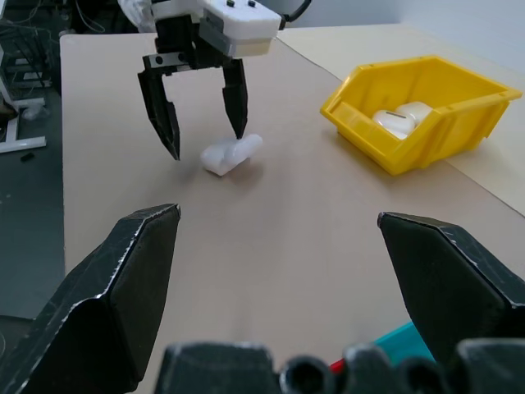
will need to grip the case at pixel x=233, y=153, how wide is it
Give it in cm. Best guess: 2.6 cm.
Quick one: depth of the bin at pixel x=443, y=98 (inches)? 15.5 in from the camera.
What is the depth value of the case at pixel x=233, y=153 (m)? That's 0.291 m.
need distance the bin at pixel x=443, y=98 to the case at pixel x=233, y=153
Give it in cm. 28.3 cm
